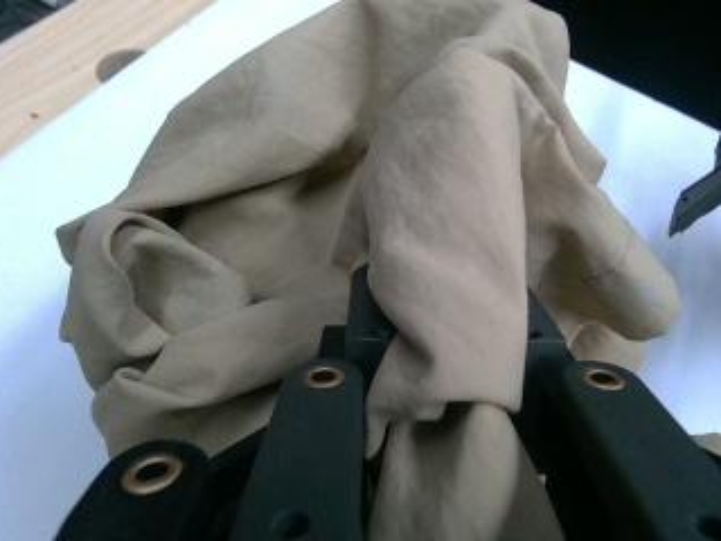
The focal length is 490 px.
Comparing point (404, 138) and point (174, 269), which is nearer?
point (404, 138)

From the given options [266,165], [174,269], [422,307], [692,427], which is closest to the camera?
[422,307]

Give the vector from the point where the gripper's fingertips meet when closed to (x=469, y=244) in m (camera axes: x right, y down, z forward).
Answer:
(0.001, -0.011, -0.030)

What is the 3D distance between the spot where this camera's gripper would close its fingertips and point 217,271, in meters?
0.065

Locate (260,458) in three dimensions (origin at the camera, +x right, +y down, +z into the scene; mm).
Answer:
(-12, 22, 58)

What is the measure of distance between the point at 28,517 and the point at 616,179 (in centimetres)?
43.6

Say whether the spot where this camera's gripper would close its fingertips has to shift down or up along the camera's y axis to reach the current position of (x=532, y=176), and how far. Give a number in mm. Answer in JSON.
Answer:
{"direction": "up", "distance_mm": 27}

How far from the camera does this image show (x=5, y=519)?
220mm

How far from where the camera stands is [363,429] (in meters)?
0.067

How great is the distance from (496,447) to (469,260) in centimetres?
3.0

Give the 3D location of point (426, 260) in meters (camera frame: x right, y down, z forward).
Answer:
(0.011, -0.002, 0.081)

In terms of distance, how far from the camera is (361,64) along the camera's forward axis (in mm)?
165

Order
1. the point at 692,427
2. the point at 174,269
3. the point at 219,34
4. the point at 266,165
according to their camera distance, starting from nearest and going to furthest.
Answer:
the point at 174,269, the point at 266,165, the point at 692,427, the point at 219,34

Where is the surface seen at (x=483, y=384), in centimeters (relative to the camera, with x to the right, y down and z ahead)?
(1.9, 1.7, 7.3)

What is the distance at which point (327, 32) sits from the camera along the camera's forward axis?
16.4 centimetres

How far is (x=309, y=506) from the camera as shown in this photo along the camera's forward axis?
0.165 feet

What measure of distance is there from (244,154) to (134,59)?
29.7 centimetres

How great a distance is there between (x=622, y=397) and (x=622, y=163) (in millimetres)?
397

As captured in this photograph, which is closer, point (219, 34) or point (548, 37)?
point (548, 37)

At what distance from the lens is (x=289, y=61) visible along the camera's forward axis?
16.2 cm

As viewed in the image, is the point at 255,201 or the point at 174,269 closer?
the point at 174,269

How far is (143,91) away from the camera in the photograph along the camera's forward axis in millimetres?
351

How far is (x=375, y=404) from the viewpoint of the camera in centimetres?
7.7

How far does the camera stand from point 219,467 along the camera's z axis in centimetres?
6.6

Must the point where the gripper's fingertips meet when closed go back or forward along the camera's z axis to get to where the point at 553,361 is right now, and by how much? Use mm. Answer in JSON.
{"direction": "back", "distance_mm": 32}

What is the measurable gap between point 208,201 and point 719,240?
40.4 centimetres

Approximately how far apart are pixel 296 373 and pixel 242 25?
40.1 centimetres
